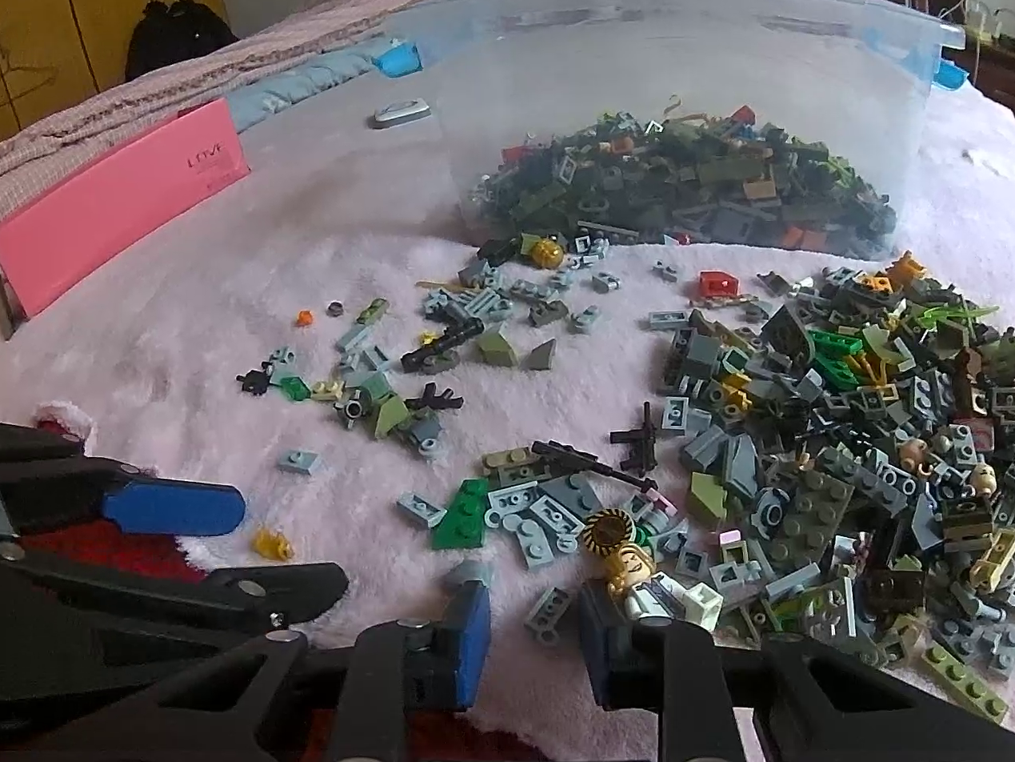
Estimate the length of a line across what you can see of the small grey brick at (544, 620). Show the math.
True size ~ 1.6 cm
Opposite edges: (537, 641), (557, 587)
Size in pixels = sqrt((557 - 537)**2 + (641 - 587)**2) = 58 px
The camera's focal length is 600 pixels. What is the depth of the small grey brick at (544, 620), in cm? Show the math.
Depth = focal length * true size / size in pixels = 600 * 1.6 / 58 = 16.6 cm
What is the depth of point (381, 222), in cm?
35.9
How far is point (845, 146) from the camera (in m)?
0.228
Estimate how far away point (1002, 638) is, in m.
0.127
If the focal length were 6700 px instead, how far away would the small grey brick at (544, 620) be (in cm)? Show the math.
Depth = focal length * true size / size in pixels = 6700 * 1.6 / 58 = 184.8 cm
